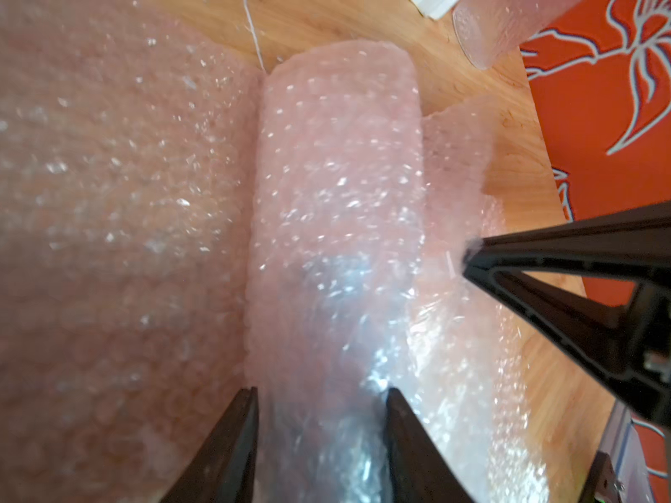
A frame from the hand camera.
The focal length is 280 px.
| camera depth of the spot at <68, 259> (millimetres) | 93 |
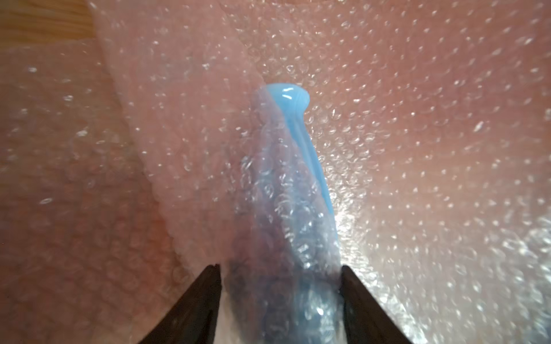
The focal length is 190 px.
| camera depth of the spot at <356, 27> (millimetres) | 153 |
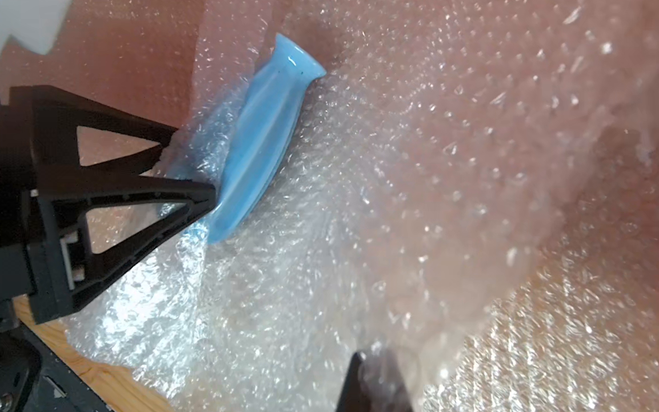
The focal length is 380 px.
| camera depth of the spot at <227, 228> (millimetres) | 256 |
